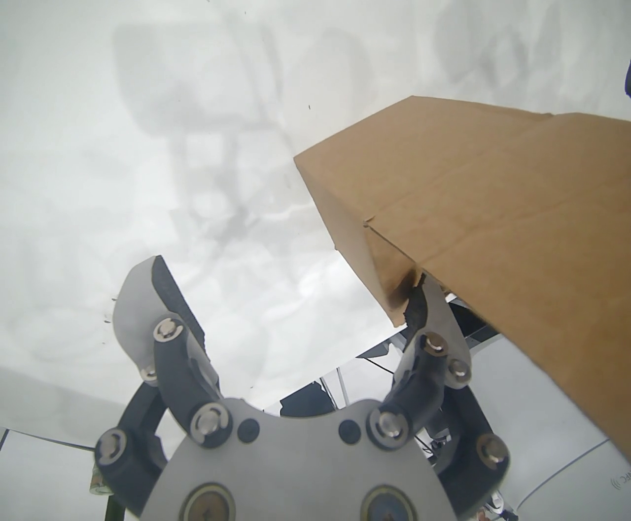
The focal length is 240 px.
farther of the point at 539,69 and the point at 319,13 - The point at 539,69
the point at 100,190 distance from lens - 113 mm
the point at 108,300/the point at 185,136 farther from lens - The point at 108,300
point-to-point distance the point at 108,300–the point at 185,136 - 119 mm
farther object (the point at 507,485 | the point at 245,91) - The point at 507,485
